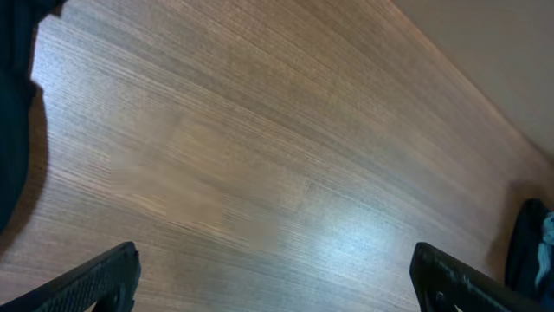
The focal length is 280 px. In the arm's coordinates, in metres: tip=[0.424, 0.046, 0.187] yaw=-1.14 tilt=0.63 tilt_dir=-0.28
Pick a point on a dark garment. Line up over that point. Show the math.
Dark garment: at (14, 42)
Where the gripper would land: (189, 190)
Offset right in the picture ≈ -0.131 m
Offset up in the picture ≈ 0.120 m
Picture right, in the arm's axes = (cos(yaw), sin(yaw)) = (cos(-1.14), sin(-1.14)) = (0.418, -0.909)
Picture up, in the arm's axes = (-sin(yaw), cos(yaw)) = (0.909, 0.418)
Move = offset right × picture right + offset up × picture up = -0.131 × (0.418, -0.909) + 0.120 × (0.909, 0.418) = (0.054, 0.169) m
Goal = tip + move = (0.424, 0.046) + (0.054, 0.169) = (0.478, 0.215) m
Length of the move = √(0.054² + 0.169²) = 0.177 m
Lined up to begin with (within 0.02 m)? 0.177 ≥ 0.02, so no
